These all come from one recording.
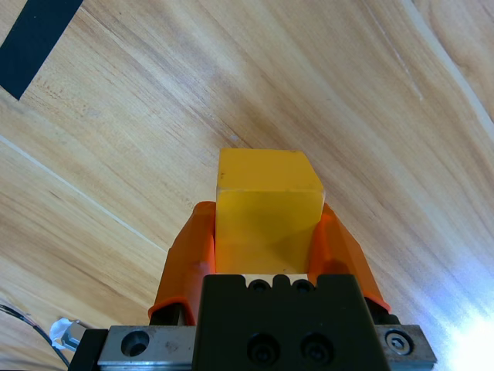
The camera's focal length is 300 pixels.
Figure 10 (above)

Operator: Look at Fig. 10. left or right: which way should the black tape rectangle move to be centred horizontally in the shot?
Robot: Right
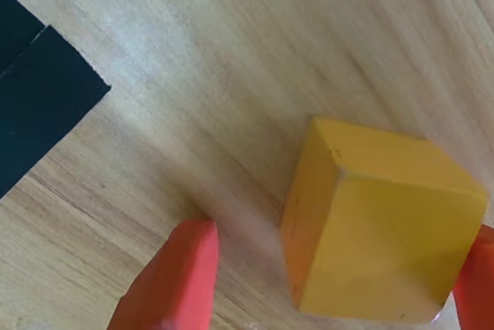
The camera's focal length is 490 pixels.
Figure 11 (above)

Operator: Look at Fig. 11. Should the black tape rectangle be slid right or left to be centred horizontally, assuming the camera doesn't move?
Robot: Right
